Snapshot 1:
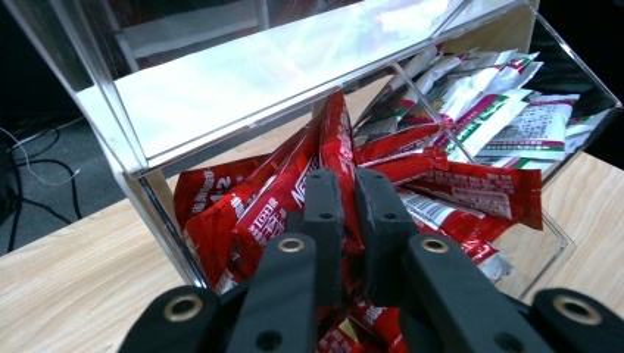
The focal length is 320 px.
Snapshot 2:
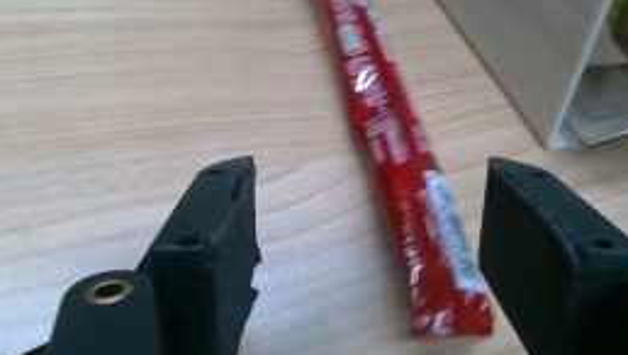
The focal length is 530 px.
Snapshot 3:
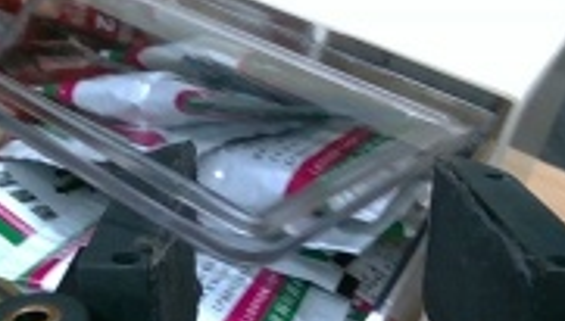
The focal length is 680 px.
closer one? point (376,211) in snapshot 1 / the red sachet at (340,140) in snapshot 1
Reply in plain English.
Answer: For point (376,211) in snapshot 1 versus the red sachet at (340,140) in snapshot 1, closer to the camera is point (376,211) in snapshot 1.
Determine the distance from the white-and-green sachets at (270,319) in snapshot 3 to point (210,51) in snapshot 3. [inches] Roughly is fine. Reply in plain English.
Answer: The 3D distance between the white-and-green sachets at (270,319) in snapshot 3 and point (210,51) in snapshot 3 comes to 3 inches.
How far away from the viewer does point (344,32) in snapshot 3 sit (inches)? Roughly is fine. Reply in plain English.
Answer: Measured from the camera, point (344,32) in snapshot 3 is 6 inches away.
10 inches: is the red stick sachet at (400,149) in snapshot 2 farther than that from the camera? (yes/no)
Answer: No.
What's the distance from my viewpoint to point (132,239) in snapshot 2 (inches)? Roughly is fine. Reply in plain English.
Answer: The camera sees point (132,239) in snapshot 2 at a depth of 5 inches.
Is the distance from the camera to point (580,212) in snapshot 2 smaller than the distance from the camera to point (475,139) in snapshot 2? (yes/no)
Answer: Yes.
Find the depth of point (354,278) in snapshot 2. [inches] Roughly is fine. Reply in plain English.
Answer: The distance between the lens and point (354,278) in snapshot 2 is 5 inches.
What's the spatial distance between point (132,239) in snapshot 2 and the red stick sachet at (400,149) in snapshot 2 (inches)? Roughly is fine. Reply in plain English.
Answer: A straight line from point (132,239) in snapshot 2 to the red stick sachet at (400,149) in snapshot 2 would be 3 inches long.
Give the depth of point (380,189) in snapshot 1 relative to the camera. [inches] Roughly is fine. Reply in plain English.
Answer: The camera sees point (380,189) in snapshot 1 at a depth of 4 inches.
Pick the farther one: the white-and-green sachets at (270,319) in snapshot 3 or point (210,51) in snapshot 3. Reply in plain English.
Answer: Between the white-and-green sachets at (270,319) in snapshot 3 and point (210,51) in snapshot 3, the one lying at greater depth is point (210,51) in snapshot 3.
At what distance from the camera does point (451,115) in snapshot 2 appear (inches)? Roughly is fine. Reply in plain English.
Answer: Looking through the camera, point (451,115) in snapshot 2 is about 7 inches away.
